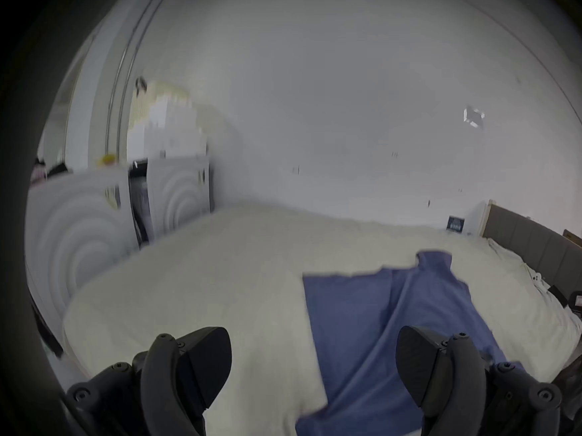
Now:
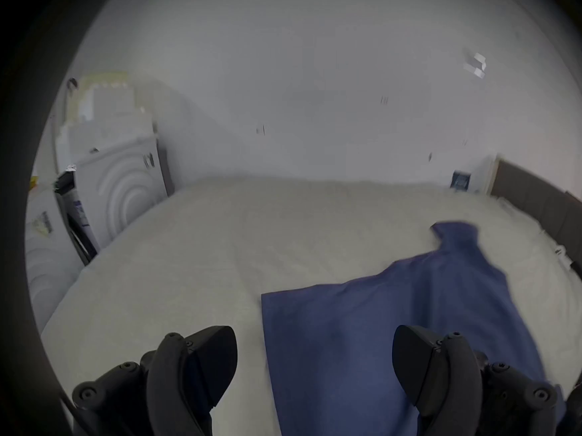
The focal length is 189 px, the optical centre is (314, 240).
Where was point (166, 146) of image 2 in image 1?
[215, 167]
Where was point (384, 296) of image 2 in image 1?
[374, 281]
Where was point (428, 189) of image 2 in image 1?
[423, 230]
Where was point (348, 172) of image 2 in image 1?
[361, 213]
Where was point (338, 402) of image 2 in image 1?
[346, 321]
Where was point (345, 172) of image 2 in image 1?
[358, 213]
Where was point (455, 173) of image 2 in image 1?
[450, 217]
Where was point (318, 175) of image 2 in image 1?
[337, 213]
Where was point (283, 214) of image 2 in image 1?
[314, 236]
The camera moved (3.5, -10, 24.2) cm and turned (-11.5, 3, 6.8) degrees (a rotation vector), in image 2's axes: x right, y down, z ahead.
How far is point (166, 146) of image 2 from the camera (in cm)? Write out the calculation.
Same point in image 1: (215, 167)
Lens distortion: too large to triangulate
Estimated depth ≈ 81.8 cm
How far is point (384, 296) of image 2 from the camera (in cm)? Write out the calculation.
Same point in image 1: (374, 281)
Lens distortion: small
Without the rotation = (374, 281) rotated by (11.5, -3, -6.8) degrees = (364, 236)
Shift in y = 236 - 296 = -60 px
Pixels from centre = 236 - 240 = -4 px
Depth = (focal length × move down - pixels from centre × move ahead) / shift = (189 × (-10) - (-4) × 24.2) / (-60) = (-1890 - (-96.8)) / (-60) = -1793.2 / (-60) = 29.9 cm
